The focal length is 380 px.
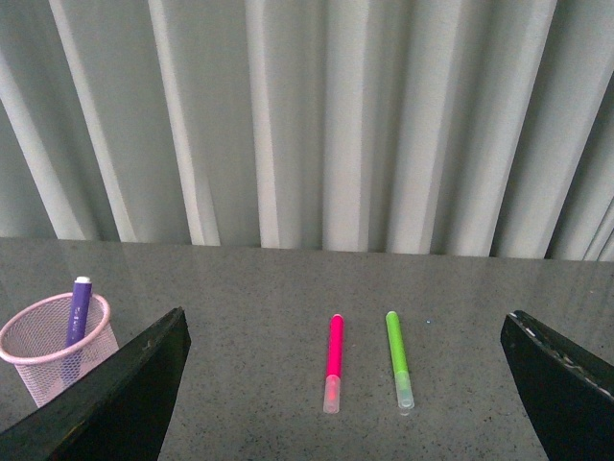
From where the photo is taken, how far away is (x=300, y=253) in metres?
0.644

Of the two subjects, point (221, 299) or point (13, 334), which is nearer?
point (13, 334)

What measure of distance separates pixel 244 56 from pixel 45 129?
321 millimetres

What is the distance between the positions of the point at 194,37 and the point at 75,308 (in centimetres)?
36.7

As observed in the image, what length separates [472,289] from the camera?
557 mm

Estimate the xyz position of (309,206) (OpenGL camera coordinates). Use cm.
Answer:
(0.3, 4.8, -65.4)

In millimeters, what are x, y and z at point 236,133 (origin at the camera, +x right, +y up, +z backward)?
(-111, 158, -597)

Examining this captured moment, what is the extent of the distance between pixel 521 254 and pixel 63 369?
25.35 inches

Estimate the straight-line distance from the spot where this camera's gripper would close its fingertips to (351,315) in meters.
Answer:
0.415

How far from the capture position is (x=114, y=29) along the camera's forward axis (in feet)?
1.667

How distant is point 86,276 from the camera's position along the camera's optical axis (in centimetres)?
58.7

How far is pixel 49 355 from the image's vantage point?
11.90 inches

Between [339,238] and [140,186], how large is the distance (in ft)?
1.126

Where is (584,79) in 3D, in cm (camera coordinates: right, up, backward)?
(35.0, 19.7, -47.8)

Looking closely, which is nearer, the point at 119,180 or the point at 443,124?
the point at 443,124

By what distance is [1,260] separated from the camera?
0.626 metres

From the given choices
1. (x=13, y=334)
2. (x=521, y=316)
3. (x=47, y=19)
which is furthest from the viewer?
(x=47, y=19)

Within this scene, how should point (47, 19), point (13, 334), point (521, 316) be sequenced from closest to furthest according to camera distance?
point (521, 316)
point (13, 334)
point (47, 19)

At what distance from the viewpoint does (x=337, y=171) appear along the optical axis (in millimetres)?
583

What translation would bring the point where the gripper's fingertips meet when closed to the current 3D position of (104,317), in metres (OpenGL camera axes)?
(-0.195, -0.053, -0.248)

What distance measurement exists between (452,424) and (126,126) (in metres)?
0.580

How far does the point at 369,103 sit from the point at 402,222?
0.200 metres

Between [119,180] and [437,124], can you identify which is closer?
[437,124]

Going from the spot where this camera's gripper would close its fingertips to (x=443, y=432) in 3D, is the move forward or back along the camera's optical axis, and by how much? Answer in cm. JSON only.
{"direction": "forward", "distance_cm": 25.9}

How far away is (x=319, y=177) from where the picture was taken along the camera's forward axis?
62.3 cm

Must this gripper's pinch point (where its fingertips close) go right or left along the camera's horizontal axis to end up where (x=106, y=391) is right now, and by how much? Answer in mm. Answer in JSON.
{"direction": "left", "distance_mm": 45}

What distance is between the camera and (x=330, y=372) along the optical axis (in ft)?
1.346
